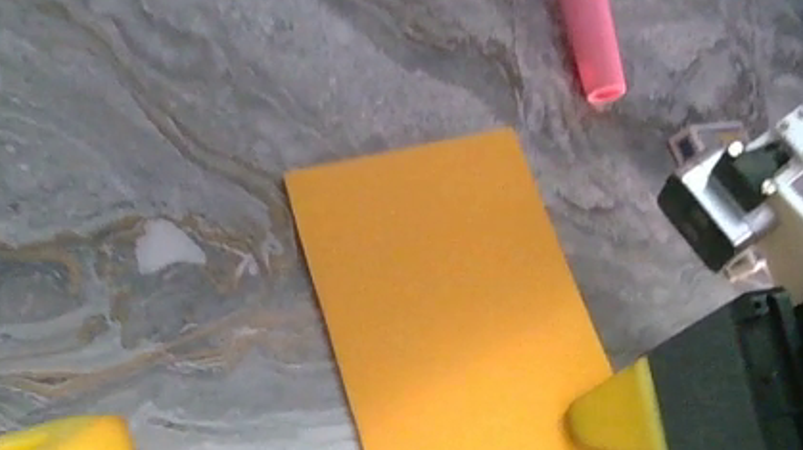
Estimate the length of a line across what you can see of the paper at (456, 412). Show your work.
True span ≈ 9.8 cm
Edge pixels: (362, 442), (608, 365)
Apparent span = √((608 − 362)² + (442 − 365)²) = 258 px
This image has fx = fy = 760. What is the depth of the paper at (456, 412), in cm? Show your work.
Depth = focal length × true span ÷ apparent span = 760 × 9.8 ÷ 258 = 28.9 cm
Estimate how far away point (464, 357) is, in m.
0.279
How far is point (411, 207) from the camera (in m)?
0.297
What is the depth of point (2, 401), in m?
0.198
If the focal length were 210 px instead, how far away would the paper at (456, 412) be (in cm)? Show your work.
Depth = focal length × true span ÷ apparent span = 210 × 9.8 ÷ 258 = 8.0 cm
